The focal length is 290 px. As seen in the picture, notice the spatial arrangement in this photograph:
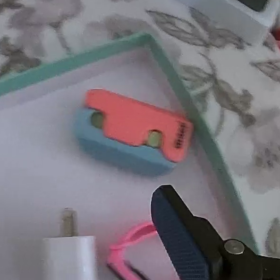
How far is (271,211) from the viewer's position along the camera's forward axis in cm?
19.1

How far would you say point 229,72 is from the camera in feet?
0.729

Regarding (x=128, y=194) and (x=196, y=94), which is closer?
(x=128, y=194)

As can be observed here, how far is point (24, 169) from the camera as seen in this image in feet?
0.596

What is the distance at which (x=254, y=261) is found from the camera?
76mm

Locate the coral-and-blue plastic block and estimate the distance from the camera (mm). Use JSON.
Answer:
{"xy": [132, 131], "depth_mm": 177}

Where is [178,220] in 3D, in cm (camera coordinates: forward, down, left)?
(9.4, 2.7, -1.4)

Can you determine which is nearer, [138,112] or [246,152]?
[138,112]

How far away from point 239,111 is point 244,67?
40 millimetres

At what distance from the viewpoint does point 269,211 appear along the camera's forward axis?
0.190m

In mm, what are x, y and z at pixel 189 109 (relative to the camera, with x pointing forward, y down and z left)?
(185, -18, -32)

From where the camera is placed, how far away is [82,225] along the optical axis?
0.175 meters

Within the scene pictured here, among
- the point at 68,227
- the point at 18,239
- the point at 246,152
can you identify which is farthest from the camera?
the point at 246,152

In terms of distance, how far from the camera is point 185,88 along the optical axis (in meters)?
0.181

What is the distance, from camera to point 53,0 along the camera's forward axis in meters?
0.230

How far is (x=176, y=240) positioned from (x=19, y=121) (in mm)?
145

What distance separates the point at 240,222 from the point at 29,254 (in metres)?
0.131

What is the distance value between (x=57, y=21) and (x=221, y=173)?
174 millimetres
